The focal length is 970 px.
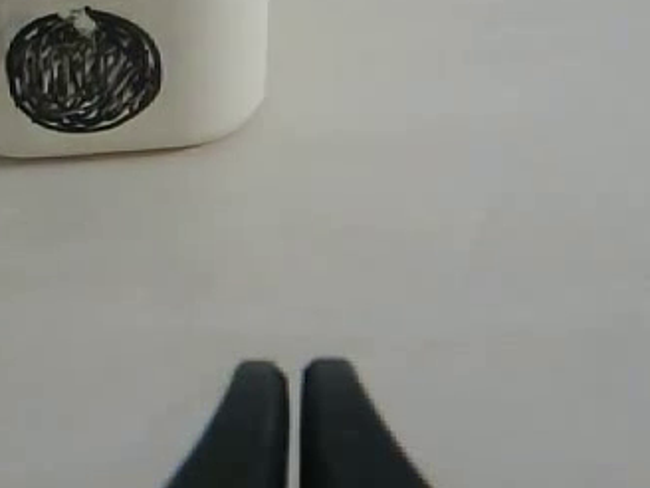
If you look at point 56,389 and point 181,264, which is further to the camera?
point 181,264

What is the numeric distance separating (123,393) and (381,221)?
139 mm

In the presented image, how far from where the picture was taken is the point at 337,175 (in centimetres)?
45.7

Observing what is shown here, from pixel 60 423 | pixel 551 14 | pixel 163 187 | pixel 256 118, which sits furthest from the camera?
pixel 551 14

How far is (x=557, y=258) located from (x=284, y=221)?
11.8 cm

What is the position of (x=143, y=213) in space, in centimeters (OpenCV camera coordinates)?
(-8.1, -1.4, 43.3)

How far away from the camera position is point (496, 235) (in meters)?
0.424

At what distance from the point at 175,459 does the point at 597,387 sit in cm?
15.1

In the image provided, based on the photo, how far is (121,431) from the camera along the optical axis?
34.1cm

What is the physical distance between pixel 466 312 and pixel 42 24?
21.3cm

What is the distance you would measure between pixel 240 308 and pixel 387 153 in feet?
0.413

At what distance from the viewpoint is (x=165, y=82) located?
0.438 meters

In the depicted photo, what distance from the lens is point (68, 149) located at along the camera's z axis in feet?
1.498

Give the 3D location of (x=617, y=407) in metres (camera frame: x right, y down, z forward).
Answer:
(0.102, 0.057, 0.351)

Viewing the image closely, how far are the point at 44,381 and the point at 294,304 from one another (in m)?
0.098

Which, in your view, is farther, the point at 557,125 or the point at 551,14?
the point at 551,14

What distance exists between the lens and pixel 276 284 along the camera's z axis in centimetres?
39.9

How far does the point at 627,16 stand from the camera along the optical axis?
0.584 metres

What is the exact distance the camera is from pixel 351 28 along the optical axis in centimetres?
57.4

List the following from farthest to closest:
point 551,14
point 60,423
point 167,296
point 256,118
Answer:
point 551,14
point 256,118
point 167,296
point 60,423

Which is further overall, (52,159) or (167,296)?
(52,159)

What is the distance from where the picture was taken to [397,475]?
0.297 ft

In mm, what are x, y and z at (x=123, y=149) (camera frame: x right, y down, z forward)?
(-96, -45, 461)
